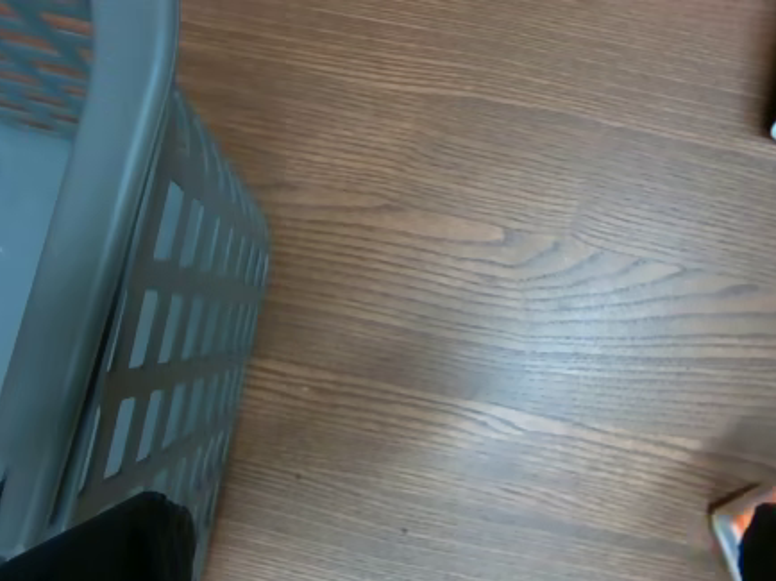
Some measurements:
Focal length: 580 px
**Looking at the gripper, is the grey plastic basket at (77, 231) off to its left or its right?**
Left

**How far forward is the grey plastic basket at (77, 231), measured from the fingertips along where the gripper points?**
41 mm

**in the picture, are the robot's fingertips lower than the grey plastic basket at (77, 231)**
Yes

